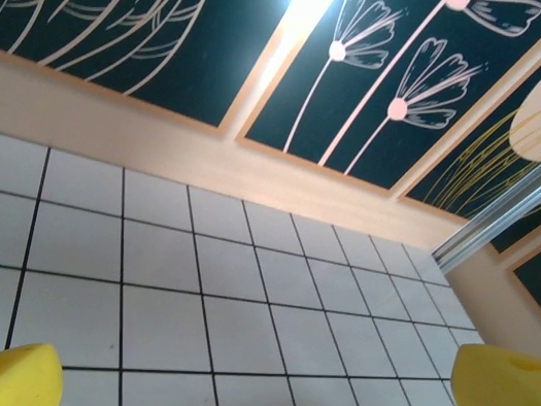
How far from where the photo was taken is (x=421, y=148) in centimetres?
69.5

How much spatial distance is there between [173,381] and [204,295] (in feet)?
0.395

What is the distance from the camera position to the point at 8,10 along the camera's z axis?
409 millimetres

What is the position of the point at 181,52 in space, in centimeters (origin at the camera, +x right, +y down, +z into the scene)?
(-10.6, -17.9, 48.4)

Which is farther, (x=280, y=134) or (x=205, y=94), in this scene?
(x=280, y=134)

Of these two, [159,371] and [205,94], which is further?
[205,94]

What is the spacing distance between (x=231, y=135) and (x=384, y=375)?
405 mm

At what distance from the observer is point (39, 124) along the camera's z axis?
1.646 feet

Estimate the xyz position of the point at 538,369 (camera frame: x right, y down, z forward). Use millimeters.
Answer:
(51, 32, 78)

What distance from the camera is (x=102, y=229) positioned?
0.483 m

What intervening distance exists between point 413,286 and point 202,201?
0.447 m

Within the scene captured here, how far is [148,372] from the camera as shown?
0.394 m

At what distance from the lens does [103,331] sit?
39.7cm

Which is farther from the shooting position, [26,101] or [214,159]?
[214,159]

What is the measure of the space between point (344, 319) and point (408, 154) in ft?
0.973

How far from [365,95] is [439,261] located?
0.505 meters

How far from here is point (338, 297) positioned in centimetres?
64.3

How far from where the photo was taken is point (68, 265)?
0.425 metres

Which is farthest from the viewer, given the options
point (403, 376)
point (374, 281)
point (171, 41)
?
point (374, 281)

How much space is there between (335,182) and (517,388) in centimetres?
63.9

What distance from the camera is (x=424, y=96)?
617mm

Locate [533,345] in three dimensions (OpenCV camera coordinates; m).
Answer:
(0.483, 0.263, 0.761)

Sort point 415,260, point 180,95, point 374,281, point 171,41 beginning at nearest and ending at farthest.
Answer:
point 171,41 < point 180,95 < point 374,281 < point 415,260
